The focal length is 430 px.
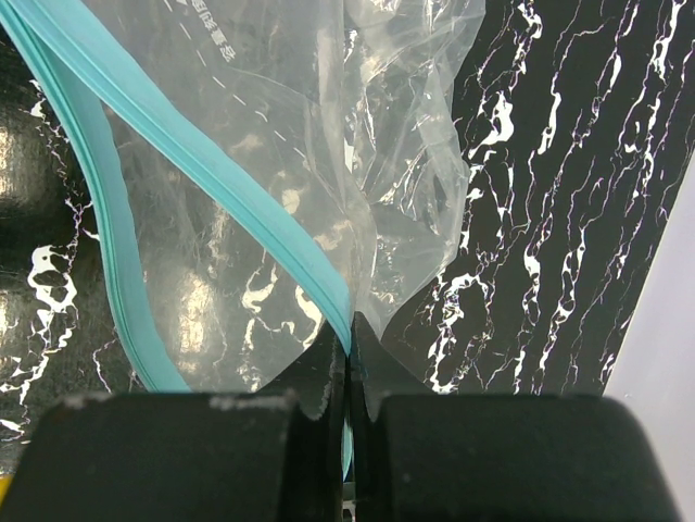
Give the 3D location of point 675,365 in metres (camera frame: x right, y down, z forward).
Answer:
(0.388, 0.120, 0.503)

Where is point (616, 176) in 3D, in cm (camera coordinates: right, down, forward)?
(26.2, -8.8, 41.8)

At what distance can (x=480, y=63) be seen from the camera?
1.078 ft

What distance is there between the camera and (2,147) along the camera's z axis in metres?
0.235

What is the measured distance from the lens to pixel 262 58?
0.886 ft

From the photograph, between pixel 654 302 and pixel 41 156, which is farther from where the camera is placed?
pixel 654 302

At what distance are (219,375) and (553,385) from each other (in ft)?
1.188

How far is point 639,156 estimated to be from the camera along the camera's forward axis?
0.421 meters

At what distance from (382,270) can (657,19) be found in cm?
34.0

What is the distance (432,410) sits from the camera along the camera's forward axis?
33mm

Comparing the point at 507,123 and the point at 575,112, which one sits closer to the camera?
the point at 507,123

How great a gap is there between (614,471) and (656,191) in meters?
0.523

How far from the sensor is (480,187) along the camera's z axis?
14.22 inches

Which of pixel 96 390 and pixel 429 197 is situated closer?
pixel 96 390

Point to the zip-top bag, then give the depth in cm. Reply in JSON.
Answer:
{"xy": [272, 162], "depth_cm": 28.8}

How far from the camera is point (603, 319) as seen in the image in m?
0.472

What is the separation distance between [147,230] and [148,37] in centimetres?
11.3

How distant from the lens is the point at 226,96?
0.268 metres
